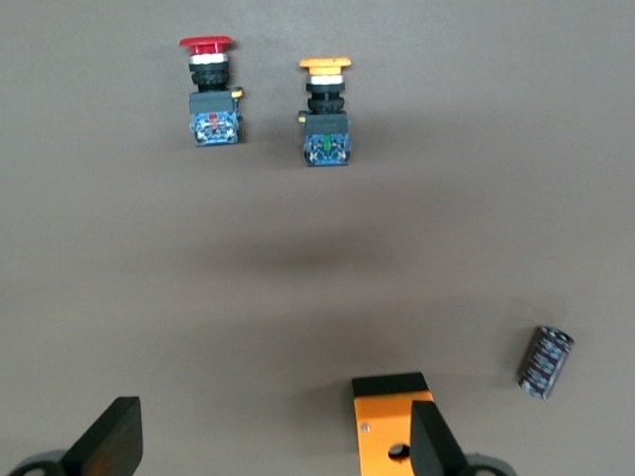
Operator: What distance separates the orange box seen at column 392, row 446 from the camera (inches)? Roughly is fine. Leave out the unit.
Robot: 16
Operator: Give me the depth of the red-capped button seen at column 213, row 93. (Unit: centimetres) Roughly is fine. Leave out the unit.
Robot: 34
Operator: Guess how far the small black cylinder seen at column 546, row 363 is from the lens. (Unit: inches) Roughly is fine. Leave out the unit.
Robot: 17
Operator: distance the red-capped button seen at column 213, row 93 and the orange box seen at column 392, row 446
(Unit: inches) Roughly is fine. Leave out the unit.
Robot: 13
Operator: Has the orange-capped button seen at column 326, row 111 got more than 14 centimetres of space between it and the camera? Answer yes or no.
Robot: Yes.
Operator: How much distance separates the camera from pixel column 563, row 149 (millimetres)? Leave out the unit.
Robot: 389
